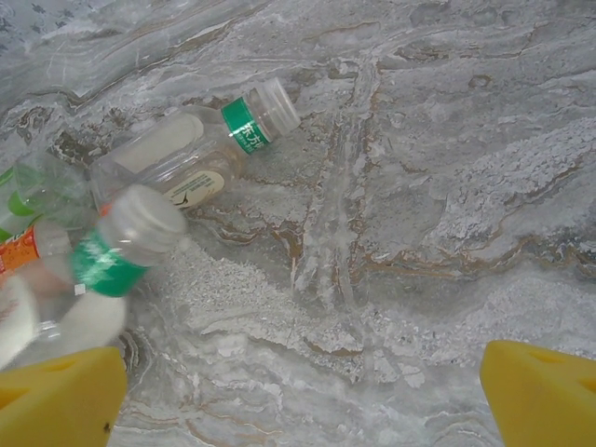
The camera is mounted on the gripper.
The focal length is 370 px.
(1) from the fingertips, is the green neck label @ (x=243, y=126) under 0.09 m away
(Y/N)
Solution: N.
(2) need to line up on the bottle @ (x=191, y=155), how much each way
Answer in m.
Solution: That's 0.083 m to the left and 0.000 m up.
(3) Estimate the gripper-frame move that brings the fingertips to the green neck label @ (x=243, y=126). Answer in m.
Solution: In the gripper frame, the offset from the fingertips to the green neck label @ (x=243, y=126) is 0.040 m to the left, 0.025 m up and 0.192 m forward.
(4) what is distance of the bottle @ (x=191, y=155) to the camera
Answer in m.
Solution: I'd estimate 0.279 m.
